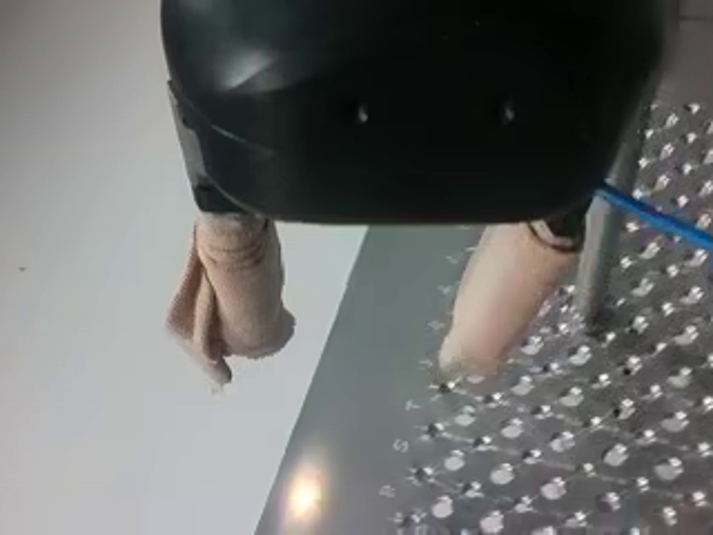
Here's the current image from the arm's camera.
the surface at (x=433, y=433) further from lens than the surface at (x=90, y=313)
Yes or no? -> no
Which sits closer to the camera, the metal post at (x=600, y=268) or the surface at (x=101, y=500), in this frame? -> metal post at (x=600, y=268)
Could you estimate how far the surface at (x=680, y=440) is from the camera in centimeters? Round it. Just the number. -> 27
Can you tell me which is farther away, the surface at (x=600, y=313) or the surface at (x=90, y=442)? -> surface at (x=90, y=442)
From the surface at (x=101, y=500), how far is the metal post at (x=600, y=268) in centimeters? Round it. Just the number. -> 87
i need the depth for the surface at (x=23, y=444)
Measure in centimeters. Round it. Just the number. -> 100
